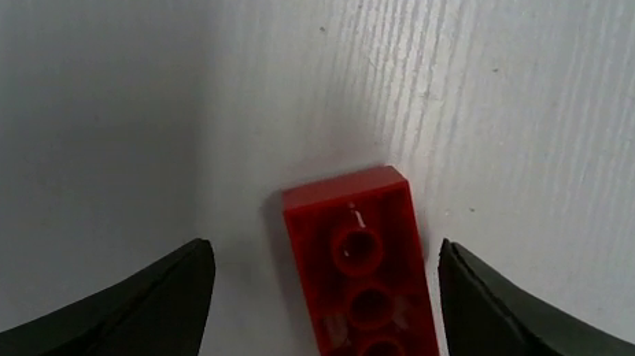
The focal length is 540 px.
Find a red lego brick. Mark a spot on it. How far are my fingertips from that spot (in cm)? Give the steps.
Where the fingertips would meet: pixel (324, 252), depth: about 14.9 cm
Red lego brick: pixel (351, 225), depth: about 13.2 cm
Ahead = object depth - fingertip depth = 13.2 - 14.9 = -1.7 cm
Right of the fingertips: about 0.7 cm
Down from the fingertips: about -0.9 cm
Distance = sqrt(ahead^2 + right^2 + down^2) = sqrt((-1.7)^2 + 0.7^2 + (-0.9)^2) = 2.0 cm
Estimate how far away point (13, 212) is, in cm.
14.2
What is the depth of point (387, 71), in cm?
14.6
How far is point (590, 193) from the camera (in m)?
0.164
